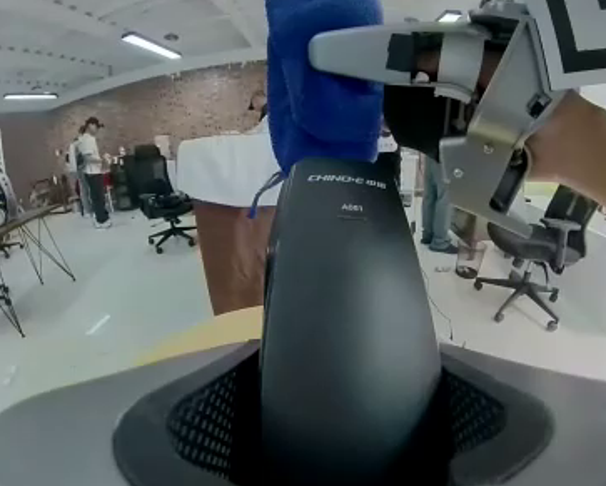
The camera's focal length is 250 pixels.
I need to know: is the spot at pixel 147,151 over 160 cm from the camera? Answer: yes
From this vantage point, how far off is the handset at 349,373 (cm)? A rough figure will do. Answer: Looks like 8 cm.
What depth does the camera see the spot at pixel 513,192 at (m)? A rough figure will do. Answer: Close to 0.11 m.
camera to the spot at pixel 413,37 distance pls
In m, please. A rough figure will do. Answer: The spot at pixel 413,37 sits about 0.09 m away.
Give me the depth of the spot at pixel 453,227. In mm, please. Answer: 2275 mm, roughly.
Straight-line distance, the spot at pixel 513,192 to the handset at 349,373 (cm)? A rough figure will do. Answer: Looks like 13 cm.
